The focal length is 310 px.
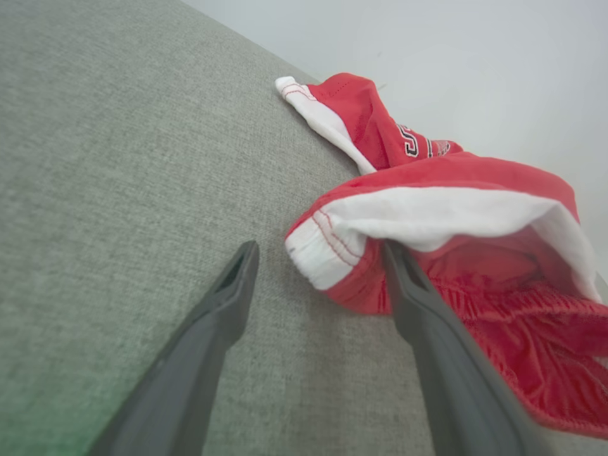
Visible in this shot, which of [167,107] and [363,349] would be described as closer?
[363,349]

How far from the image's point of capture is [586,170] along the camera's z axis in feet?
2.026

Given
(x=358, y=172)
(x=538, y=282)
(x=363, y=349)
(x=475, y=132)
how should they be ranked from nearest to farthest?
(x=363, y=349), (x=538, y=282), (x=358, y=172), (x=475, y=132)

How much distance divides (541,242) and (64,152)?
0.184m

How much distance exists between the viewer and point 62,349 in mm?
74

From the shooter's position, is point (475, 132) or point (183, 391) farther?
point (475, 132)

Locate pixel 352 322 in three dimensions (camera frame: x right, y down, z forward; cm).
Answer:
(2.0, 3.8, 12.2)

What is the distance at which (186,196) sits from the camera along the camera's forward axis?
11.9cm

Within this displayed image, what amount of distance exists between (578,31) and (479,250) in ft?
1.844

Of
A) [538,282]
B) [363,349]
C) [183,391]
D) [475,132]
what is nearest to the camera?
[183,391]

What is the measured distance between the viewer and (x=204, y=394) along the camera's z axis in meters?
0.067

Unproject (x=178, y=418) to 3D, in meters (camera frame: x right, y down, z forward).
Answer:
(-0.024, 0.036, 0.057)

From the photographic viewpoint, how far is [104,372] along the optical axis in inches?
2.97

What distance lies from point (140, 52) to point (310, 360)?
17.4 cm

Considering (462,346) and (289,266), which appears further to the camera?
(289,266)

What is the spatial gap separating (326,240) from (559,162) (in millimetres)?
737

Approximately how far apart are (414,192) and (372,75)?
44.9 cm

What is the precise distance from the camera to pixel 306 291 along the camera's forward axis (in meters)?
0.120

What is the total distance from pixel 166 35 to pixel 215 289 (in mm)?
184

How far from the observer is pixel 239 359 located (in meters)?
0.093

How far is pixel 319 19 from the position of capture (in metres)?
0.431

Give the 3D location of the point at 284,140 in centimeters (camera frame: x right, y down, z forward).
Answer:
(-1.1, -5.0, 17.9)

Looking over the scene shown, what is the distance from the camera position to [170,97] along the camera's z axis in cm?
15.1
